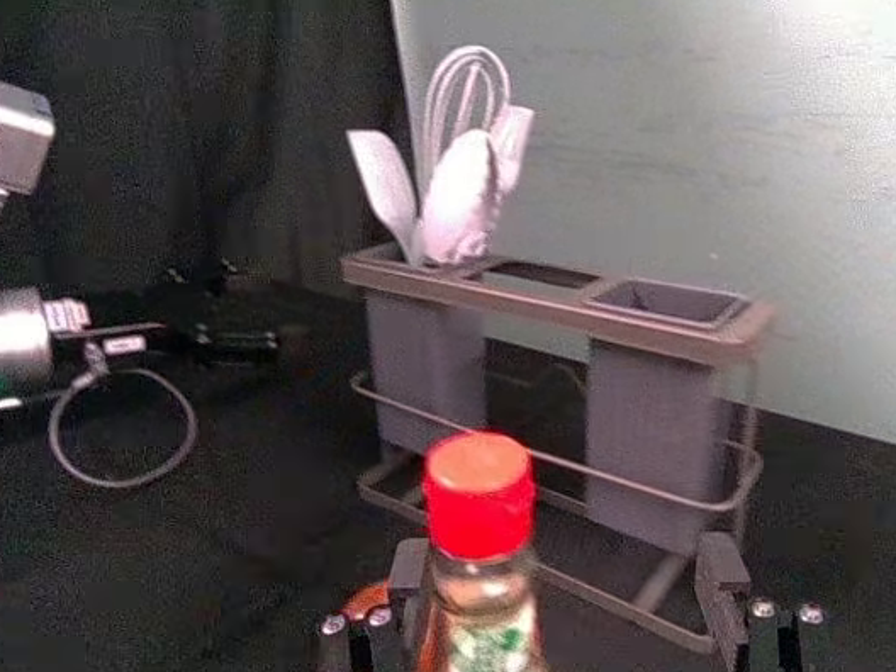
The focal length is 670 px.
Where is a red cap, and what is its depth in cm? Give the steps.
Location: (479, 476)
Opposite edges: (478, 433), (478, 559)
Size in the image = 559 - 433 = 126 px
True size: about 3.6 cm
Distance from the camera = focal length * true size / size in the image = 670 * 3.6 / 126 = 19.1 cm
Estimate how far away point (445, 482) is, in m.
0.181
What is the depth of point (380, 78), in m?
0.969
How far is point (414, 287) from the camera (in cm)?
35.9
